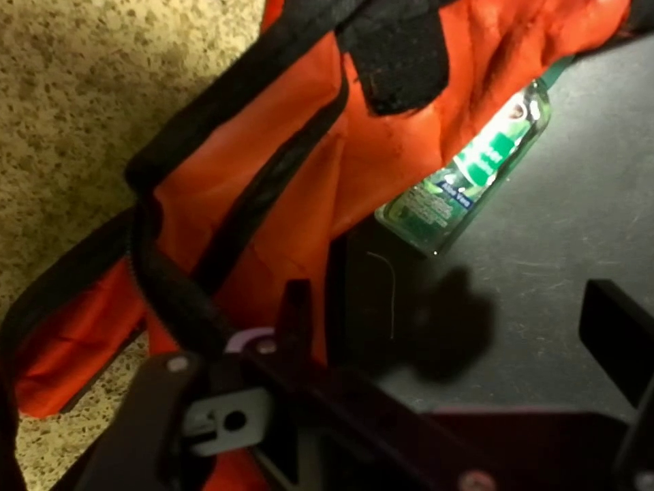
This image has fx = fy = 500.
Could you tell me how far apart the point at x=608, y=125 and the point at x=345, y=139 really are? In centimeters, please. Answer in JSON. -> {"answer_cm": 13.1}
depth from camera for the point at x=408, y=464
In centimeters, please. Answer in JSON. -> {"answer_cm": 7.2}
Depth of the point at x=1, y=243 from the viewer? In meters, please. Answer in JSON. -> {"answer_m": 0.243}
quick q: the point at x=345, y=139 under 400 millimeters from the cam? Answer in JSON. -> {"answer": true}
